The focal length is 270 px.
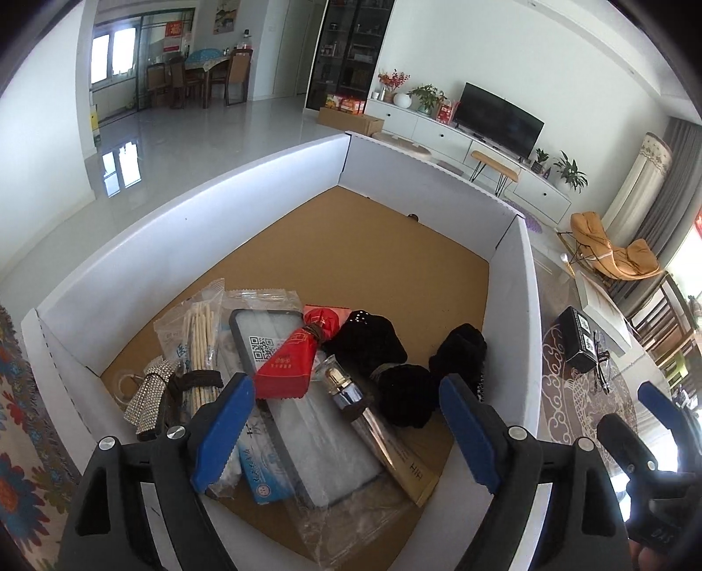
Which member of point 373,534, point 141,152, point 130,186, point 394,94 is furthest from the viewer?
point 394,94

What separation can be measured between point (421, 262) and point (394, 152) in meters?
0.181

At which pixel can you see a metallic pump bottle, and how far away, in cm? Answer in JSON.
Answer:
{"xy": [351, 391], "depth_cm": 16.8}

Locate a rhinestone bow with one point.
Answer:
(147, 393)

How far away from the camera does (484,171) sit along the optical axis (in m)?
2.198

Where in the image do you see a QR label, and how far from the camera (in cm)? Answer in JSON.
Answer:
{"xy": [262, 349], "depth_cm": 17.0}

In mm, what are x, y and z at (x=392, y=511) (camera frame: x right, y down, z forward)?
(35, 149, 151)

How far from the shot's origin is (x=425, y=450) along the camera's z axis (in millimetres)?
188

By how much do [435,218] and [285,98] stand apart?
14.890 ft

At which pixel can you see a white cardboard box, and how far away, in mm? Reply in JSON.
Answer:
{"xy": [184, 228], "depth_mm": 211}

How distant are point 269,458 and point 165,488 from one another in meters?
0.108

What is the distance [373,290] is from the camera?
0.288 meters

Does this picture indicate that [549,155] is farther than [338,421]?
Yes

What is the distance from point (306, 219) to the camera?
34.9 cm

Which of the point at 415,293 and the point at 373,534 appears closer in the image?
the point at 373,534

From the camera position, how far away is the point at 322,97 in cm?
252.1

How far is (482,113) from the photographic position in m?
1.967

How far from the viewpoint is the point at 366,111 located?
2447 mm

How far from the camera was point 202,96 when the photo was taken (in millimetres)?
2678

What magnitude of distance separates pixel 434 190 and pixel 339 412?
0.343 meters

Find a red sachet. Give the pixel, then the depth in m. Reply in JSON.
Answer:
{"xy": [288, 362], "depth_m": 0.152}

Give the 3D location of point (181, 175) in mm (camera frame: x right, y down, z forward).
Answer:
(-1165, -928, 1526)
